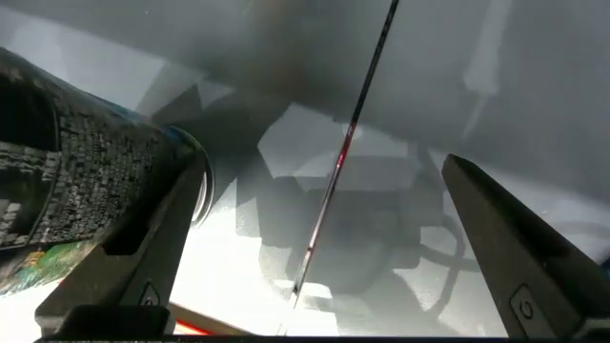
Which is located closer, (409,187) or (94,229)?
(94,229)

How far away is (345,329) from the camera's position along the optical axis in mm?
151

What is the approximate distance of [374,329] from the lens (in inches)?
5.91

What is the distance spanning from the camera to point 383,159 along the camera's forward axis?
16.2 centimetres

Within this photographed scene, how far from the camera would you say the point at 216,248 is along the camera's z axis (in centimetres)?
16.2

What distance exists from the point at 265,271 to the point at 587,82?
7.67 inches

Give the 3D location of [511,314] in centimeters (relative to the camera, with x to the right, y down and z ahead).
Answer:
(5.6, 3.9, 8.5)

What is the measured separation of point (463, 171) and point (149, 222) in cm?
10.2

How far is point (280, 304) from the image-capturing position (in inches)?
6.10

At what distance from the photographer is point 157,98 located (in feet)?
0.581

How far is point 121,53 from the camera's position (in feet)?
0.589

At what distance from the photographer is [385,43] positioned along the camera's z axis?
17.2cm

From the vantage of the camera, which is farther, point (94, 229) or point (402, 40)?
point (402, 40)

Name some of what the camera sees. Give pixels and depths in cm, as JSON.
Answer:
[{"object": "can", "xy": [76, 199], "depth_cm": 7.5}]

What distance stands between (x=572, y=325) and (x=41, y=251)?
4.63 inches

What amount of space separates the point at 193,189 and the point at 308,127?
7.6cm

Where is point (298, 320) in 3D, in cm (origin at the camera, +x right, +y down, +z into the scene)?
(-0.3, 7.4, 15.4)
